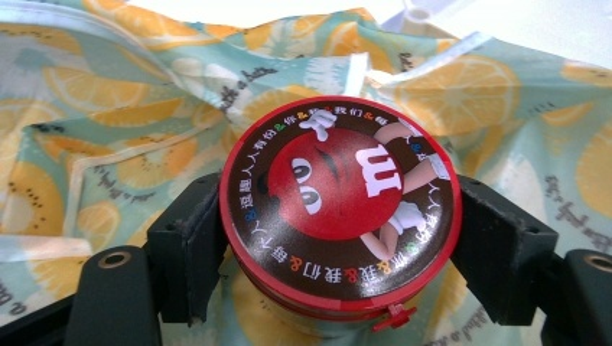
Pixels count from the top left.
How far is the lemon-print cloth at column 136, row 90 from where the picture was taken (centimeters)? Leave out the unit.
14.4
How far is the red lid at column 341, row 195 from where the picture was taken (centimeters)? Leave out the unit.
7.7
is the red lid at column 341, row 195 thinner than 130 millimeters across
Yes
